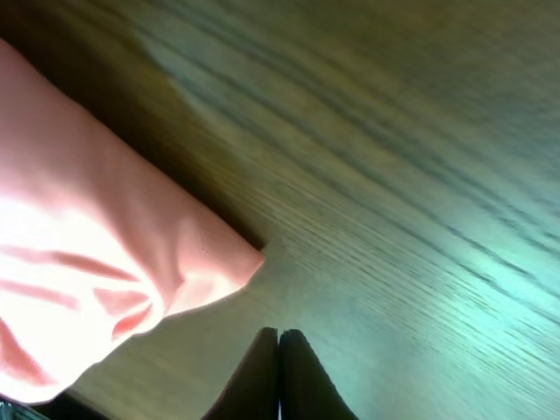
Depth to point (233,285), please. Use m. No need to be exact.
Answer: Maybe 0.14 m.
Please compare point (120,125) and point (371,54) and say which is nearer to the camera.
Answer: Point (371,54), it seems.
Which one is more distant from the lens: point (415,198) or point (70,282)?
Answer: Point (70,282).
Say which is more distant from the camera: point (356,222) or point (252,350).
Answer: I think point (356,222).
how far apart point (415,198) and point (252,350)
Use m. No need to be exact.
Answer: It comes to 0.07 m.
